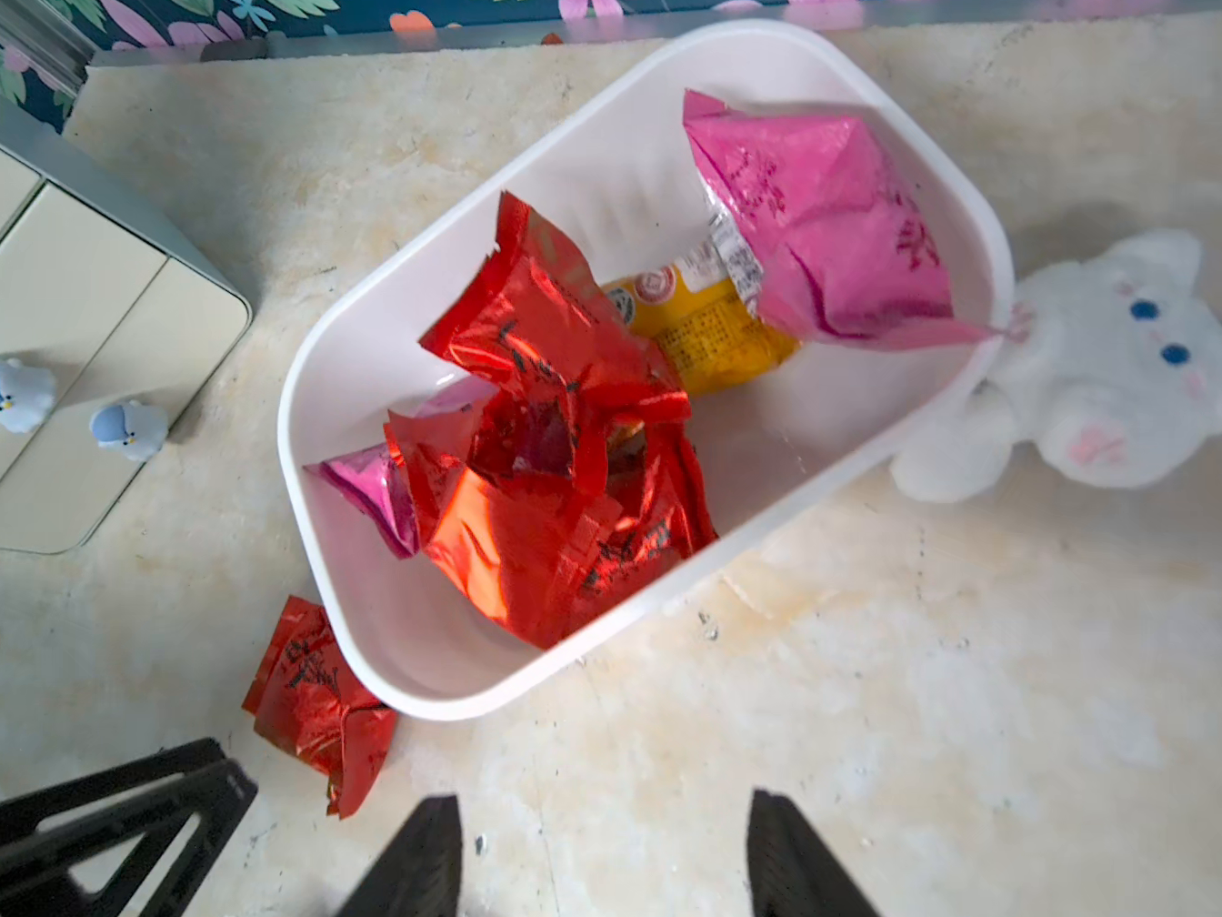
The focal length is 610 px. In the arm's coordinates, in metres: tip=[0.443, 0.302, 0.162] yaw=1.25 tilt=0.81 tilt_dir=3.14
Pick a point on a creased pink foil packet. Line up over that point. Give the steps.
Creased pink foil packet: at (366, 478)
Going straight down, the gripper lands at: (701, 747)
Gap right in the image ≈ -0.111 m
Gap up in the image ≈ 0.089 m
Image right, in the arm's axes = (cos(yaw), sin(yaw)) = (cos(1.25), sin(1.25)) = (0.315, 0.949)
Image up, in the arm's axes = (-sin(yaw), cos(yaw)) = (-0.949, 0.315)
Move = gap right × image right + gap up × image up = -0.111 × (0.315, 0.949) + 0.089 × (-0.949, 0.315) = (-0.119, -0.077) m
New position = tip + move = (0.443, 0.302) + (-0.119, -0.077) = (0.324, 0.225) m
Distance to move = √((-0.119)² + (-0.077)²) = 0.142 m
Lined up before moving (within 0.02 m)? 0.142 ≥ 0.02, so no
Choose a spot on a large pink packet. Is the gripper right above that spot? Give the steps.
Large pink packet: at (808, 186)
Going straight down, the gripper lands at: (701, 747)
Gap right in the image ≈ 0.050 m
Gap up in the image ≈ 0.155 m
Image right, in the arm's axes = (cos(yaw), sin(yaw)) = (cos(1.25), sin(1.25)) = (0.315, 0.949)
Image up, in the arm's axes = (-sin(yaw), cos(yaw)) = (-0.949, 0.315)
Move = gap right × image right + gap up × image up = 0.050 × (0.315, 0.949) + 0.155 × (-0.949, 0.315) = (-0.131, 0.096) m
New position = tip + move = (0.443, 0.302) + (-0.131, 0.096) = (0.312, 0.398) m
Distance to move = √((-0.131)² + 0.096²) = 0.162 m
Lined up (within 0.02 m)? 0.162 ≥ 0.02, so no
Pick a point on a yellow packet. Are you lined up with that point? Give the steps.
Yellow packet: at (681, 307)
Going straight down, the gripper lands at: (701, 747)
Gap right in the image ≈ 0.007 m, ignoring height (the point only appears left of the landing spot because of the viewpoint)
Gap up in the image ≈ 0.139 m
Image right, in the arm's axes = (cos(yaw), sin(yaw)) = (cos(1.25), sin(1.25)) = (0.315, 0.949)
Image up, in the arm's axes = (-sin(yaw), cos(yaw)) = (-0.949, 0.315)
Move = gap right × image right + gap up × image up = 0.007 × (0.315, 0.949) + 0.139 × (-0.949, 0.315) = (-0.130, 0.050) m
New position = tip + move = (0.443, 0.302) + (-0.130, 0.050) = (0.313, 0.352) m
Distance to move = √((-0.130)² + 0.050²) = 0.139 m
Lined up (within 0.02 m)? 0.139 ≥ 0.02, so no
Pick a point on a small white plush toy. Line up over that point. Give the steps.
Small white plush toy: at (1124, 376)
Going straight down, the gripper lands at: (701, 747)
Gap right in the image ≈ 0.135 m
Gap up in the image ≈ 0.104 m
Image right, in the arm's axes = (cos(yaw), sin(yaw)) = (cos(1.25), sin(1.25)) = (0.315, 0.949)
Image up, in the arm's axes = (-sin(yaw), cos(yaw)) = (-0.949, 0.315)
Move = gap right × image right + gap up × image up = 0.135 × (0.315, 0.949) + 0.104 × (-0.949, 0.315) = (-0.056, 0.161) m
New position = tip + move = (0.443, 0.302) + (-0.056, 0.161) = (0.387, 0.463) m
Distance to move = √((-0.056)² + 0.161²) = 0.170 m
Lined up before moving (within 0.02 m)? 0.170 ≥ 0.02, so no
